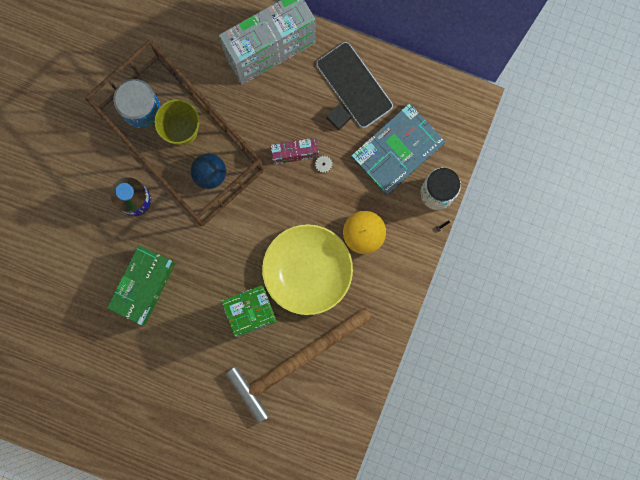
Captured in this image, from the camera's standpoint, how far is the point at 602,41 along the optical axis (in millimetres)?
3403

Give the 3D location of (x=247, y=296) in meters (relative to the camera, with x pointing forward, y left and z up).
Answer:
(2.530, 0.128, -0.100)

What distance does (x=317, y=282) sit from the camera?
266.9cm

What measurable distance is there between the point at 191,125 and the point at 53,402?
0.58 meters

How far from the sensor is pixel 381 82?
270.4 cm

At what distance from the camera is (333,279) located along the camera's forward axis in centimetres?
266.7

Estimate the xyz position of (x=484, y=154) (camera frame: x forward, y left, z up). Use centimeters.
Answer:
(338.2, -38.9, 20.2)

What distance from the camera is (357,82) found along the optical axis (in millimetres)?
2695

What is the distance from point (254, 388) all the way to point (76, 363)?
33.6 cm

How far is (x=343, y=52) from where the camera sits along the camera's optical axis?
270.0cm

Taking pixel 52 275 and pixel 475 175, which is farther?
pixel 475 175

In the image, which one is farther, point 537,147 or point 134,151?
point 537,147

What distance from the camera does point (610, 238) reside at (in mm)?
3366

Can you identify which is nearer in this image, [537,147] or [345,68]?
[345,68]

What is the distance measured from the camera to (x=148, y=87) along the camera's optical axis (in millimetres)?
2593

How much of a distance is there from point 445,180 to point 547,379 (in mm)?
957

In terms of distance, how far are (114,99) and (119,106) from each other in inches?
0.64
